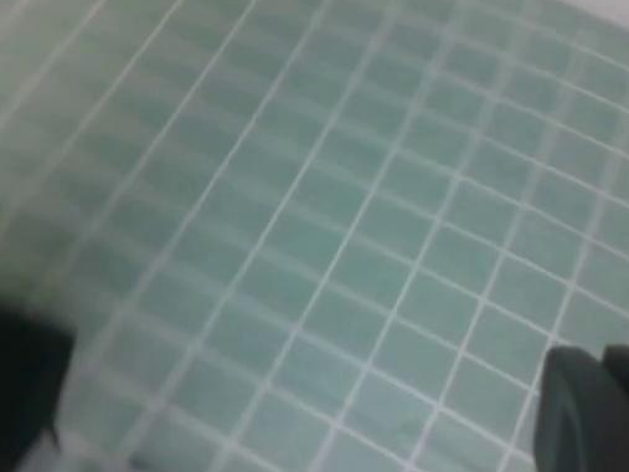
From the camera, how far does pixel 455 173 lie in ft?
1.707

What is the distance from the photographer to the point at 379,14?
1.921ft

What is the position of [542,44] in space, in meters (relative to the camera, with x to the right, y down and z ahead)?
(0.176, -0.148, 0.586)

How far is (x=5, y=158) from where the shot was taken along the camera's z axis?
48.8 cm

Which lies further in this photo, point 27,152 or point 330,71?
point 330,71

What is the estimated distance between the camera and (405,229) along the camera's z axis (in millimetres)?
494

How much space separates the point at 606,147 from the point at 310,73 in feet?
0.718

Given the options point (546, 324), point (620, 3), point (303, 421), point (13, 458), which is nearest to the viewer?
point (13, 458)

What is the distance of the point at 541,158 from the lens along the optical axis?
534 millimetres

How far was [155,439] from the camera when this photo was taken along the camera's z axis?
1.345 ft

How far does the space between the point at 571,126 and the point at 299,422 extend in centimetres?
29.8

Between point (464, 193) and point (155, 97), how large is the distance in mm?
224

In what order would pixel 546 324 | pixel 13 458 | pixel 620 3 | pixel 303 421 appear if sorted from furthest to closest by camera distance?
1. pixel 620 3
2. pixel 546 324
3. pixel 303 421
4. pixel 13 458

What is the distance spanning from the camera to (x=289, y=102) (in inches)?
21.09

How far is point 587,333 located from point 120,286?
292mm

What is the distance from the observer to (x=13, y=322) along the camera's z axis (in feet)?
1.417

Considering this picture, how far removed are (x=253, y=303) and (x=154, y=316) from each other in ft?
0.196

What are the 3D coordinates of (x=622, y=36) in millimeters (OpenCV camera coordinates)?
(241, -156, 598)

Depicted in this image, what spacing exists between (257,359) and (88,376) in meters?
0.096

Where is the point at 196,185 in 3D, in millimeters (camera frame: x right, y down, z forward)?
(-78, -33, 493)

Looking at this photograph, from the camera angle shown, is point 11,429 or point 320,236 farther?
point 320,236

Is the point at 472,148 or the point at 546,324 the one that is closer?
the point at 546,324

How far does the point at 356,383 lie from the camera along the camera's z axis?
0.439 metres
